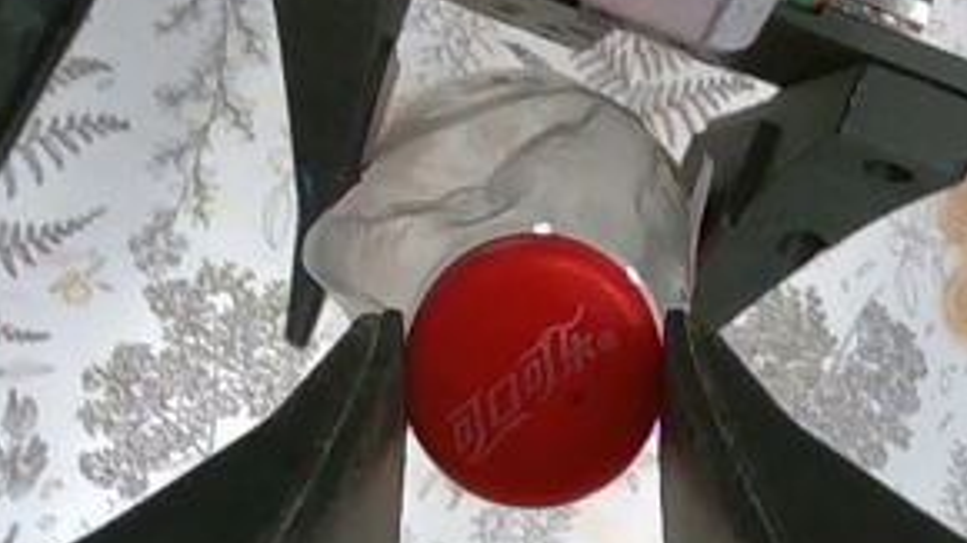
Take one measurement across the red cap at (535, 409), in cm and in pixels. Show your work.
Actual size ≈ 3.0 cm
Opposite edges: (535, 234), (535, 504)
Apparent size = 504 - 234 = 270 px
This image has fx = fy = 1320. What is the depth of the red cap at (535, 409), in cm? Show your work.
Depth = focal length * actual size / apparent size = 1320 * 3.0 / 270 = 14.7 cm
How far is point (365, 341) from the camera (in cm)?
13.1
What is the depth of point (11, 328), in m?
0.409
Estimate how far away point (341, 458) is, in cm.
10.0
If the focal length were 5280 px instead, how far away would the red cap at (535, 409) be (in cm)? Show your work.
Depth = focal length * actual size / apparent size = 5280 * 3.0 / 270 = 58.7 cm
